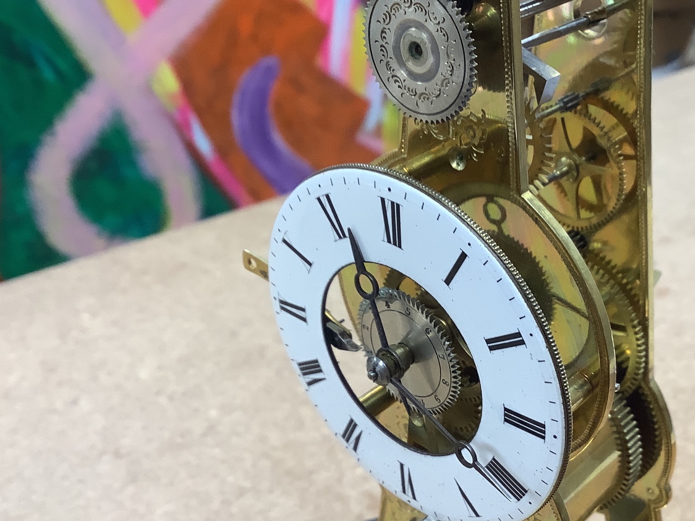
**Question:** I'd like the distance from the camera to the point at [295, 314].
**Answer:** 35.5 cm

**Question:** I'd like the distance from the camera to the black minute hand at pixel [449, 437].
**Answer:** 33.5 cm

**Question:** I'd like the distance from the camera to the white enamel clock dial at pixel [472, 309].
**Answer:** 31.5 cm

**Question:** I'd like the distance from the camera to the point at [191, 323].
**Answer:** 57.7 cm

**Question:** I'd like the distance from the camera to the point at [542, 448].
**Answer:** 31.8 cm

